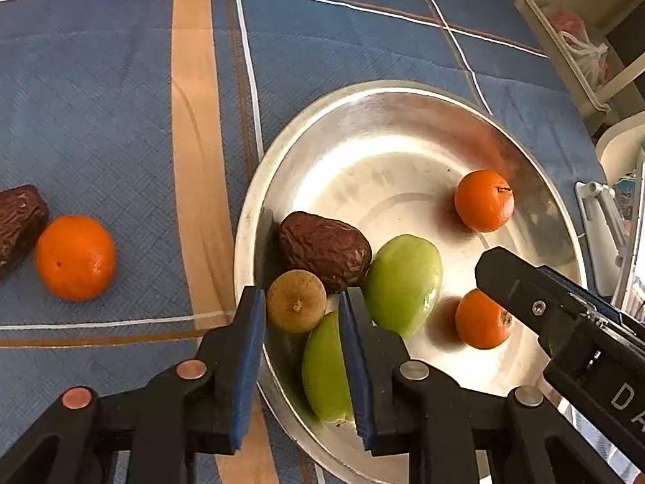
If this photo were printed as a transparency, would the tangerine at pixel x=75, y=256 appear on the left or right when viewed face-up?
a: right b: left
=> b
Drawing a vertical divider line midway between the wrinkled brown date and the tangerine at pixel x=75, y=256, which side of it is the tangerine at pixel x=75, y=256 on, right or left?
a: left b: right
=> a
